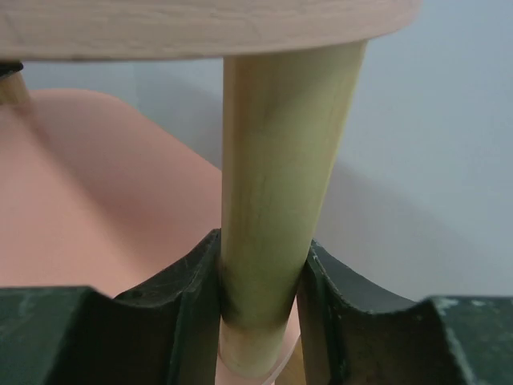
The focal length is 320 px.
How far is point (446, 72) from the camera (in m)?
0.214
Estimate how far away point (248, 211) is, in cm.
8.6
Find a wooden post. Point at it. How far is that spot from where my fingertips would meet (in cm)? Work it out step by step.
Where the fingertips would meet: pixel (259, 235), depth ≈ 14.9 cm
Wooden post: pixel (13, 88), depth ≈ 31.1 cm
Ahead = object depth - fingertip depth = 31.1 - 14.9 = 16.2 cm
Right of the fingertips ≈ -24.8 cm
Down from the fingertips ≈ -12.7 cm
Total distance = √(ahead² + right² + down²) = √(16.2² + (-24.8)² + (-12.7)²) = 32.2 cm
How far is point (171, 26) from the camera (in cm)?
4.4
